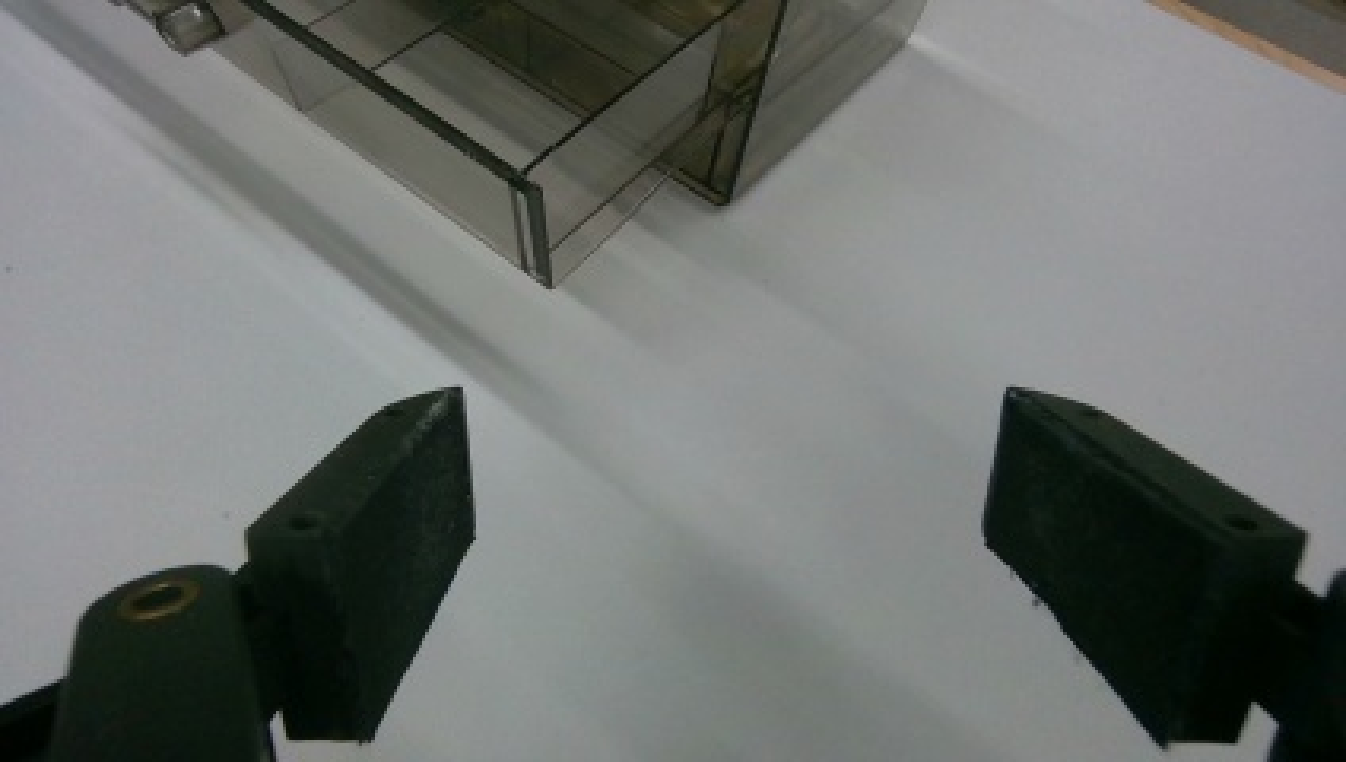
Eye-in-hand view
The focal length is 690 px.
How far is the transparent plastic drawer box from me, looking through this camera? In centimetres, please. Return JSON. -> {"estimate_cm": 21.6}
